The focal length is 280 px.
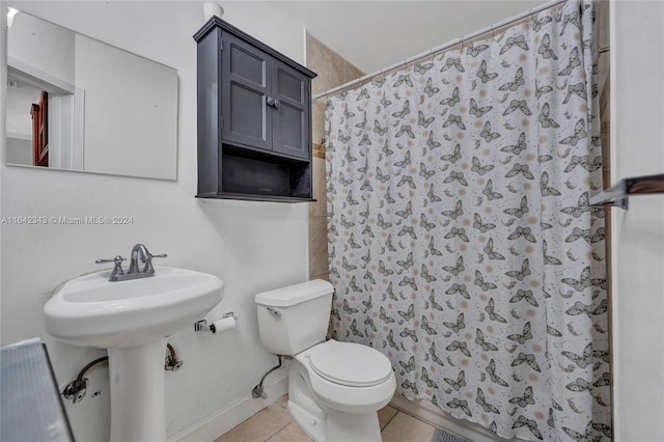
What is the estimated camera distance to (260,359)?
1634 mm

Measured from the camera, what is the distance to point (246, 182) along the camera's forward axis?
1553mm

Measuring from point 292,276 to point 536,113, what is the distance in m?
1.53

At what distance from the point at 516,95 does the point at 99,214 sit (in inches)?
70.9

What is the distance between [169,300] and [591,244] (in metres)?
1.52

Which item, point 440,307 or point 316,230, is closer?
point 440,307

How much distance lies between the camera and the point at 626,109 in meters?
0.58

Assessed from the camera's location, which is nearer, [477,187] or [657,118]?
[657,118]

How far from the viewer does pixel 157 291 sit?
3.43 feet

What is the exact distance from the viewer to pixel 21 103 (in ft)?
3.03

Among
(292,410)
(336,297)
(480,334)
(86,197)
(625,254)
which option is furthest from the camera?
(336,297)

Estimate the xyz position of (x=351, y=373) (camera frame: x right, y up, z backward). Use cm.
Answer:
(9, -68, -124)

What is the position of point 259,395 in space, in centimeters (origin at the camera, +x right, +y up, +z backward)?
(-41, -100, -158)

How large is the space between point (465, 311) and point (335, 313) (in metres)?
0.86

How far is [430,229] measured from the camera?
147 cm

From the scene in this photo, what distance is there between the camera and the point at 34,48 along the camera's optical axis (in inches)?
37.2

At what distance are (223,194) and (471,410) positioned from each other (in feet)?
5.13

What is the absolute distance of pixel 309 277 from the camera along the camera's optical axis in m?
1.92

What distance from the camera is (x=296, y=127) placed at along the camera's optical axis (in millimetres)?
1608

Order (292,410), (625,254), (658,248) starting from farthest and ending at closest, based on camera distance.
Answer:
(292,410)
(625,254)
(658,248)

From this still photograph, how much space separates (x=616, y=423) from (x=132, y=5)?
2172 mm

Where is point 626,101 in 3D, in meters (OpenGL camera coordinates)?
(0.61, 0.25, -0.58)

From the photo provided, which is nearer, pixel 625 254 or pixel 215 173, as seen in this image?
pixel 625 254
